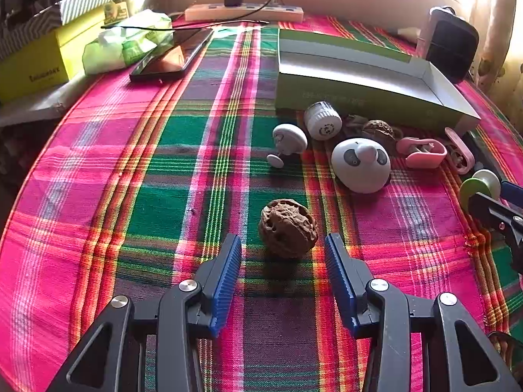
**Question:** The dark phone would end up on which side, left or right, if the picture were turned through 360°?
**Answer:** Left.

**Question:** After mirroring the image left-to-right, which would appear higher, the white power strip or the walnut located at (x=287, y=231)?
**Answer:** The white power strip.

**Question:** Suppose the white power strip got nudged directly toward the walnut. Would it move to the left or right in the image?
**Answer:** Right.

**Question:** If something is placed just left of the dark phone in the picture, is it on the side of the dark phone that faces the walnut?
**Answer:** No.

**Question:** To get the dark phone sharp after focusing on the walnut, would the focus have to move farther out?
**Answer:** Yes.

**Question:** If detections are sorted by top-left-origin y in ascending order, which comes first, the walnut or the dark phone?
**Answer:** The dark phone.

